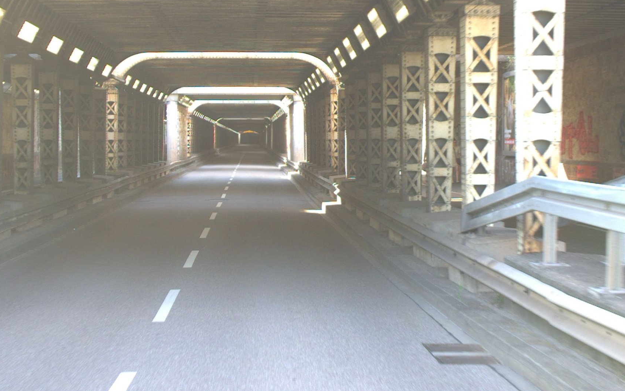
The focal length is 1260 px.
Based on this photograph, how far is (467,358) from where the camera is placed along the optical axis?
10.6 meters

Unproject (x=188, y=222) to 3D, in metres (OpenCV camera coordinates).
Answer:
(-2.87, 0.61, 29.15)

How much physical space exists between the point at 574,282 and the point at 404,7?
12.6 m

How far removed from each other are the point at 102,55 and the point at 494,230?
21733 mm

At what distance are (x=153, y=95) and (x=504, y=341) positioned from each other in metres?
42.7

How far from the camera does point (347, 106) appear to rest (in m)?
43.7

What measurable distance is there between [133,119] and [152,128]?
264 inches

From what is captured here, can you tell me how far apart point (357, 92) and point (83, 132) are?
1045 centimetres

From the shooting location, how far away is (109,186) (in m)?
34.7

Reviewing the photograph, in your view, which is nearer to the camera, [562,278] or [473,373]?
[473,373]

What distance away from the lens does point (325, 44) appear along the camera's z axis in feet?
122

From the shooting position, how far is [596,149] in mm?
34538

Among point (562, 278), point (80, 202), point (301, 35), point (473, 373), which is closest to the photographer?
point (473, 373)

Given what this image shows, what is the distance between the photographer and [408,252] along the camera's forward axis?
20040 mm

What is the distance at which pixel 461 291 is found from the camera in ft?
48.4

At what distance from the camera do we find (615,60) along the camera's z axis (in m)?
32.5

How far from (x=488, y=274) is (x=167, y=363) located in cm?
480

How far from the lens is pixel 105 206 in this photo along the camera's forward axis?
1284 inches

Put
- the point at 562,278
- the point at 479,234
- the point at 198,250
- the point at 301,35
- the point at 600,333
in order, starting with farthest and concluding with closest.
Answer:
1. the point at 301,35
2. the point at 198,250
3. the point at 479,234
4. the point at 562,278
5. the point at 600,333

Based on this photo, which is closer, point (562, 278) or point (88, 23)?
point (562, 278)

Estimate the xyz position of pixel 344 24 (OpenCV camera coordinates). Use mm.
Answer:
(775, -4116, 30529)

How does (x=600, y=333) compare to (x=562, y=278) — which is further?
(x=562, y=278)

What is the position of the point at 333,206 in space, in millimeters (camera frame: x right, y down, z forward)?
(605, 307, 35787)
